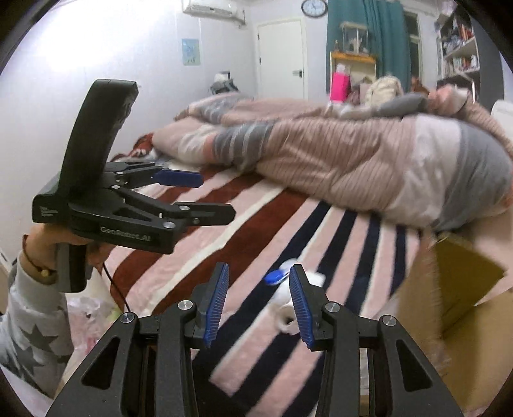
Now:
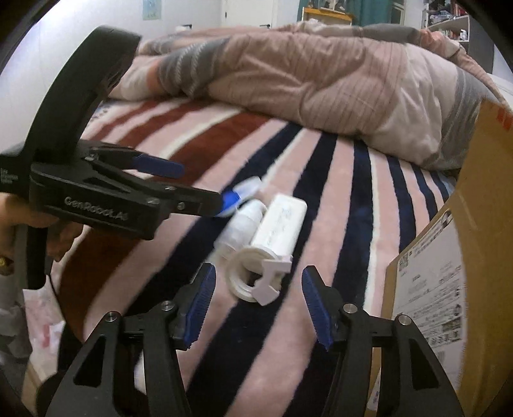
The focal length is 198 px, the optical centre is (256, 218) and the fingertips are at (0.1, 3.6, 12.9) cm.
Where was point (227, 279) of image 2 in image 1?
[274, 321]
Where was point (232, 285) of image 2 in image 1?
[278, 324]
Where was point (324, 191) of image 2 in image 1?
[338, 265]
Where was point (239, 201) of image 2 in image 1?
[283, 277]
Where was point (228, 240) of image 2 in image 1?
[275, 299]
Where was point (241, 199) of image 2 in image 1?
[284, 275]
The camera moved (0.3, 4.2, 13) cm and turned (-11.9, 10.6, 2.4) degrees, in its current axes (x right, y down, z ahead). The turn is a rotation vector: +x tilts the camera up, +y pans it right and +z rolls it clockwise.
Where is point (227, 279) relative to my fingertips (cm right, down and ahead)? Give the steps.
Same point in image 1: (274, 321)
Lens distortion: too large to triangulate
Depth: about 14.3 cm
Right of the camera: about -2.2 cm
Down from the camera: about 4.6 cm
Offset = (right, down, depth) - fingertips = (-2.2, 4.6, 14.3) - (0.1, 3.6, 12.9) = (-2.3, 1.0, 1.4) cm
Would closing now pinch that exact spot? maybe
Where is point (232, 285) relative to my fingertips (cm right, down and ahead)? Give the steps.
Same point in image 1: (278, 324)
Lens distortion: too large to triangulate
Depth: about 14.1 cm
Right of the camera = (x - centre x) * depth / focal length = (232 - 256) * 14.1 / 198 = -1.7 cm
Down from the camera = (y - centre y) * depth / focal length = (285 - 218) * 14.1 / 198 = 4.8 cm
Offset = (right, down, depth) - fingertips = (-1.7, 4.8, 14.1) - (0.1, 3.6, 12.9) = (-1.8, 1.2, 1.2) cm
Would closing now pinch that exact spot? maybe
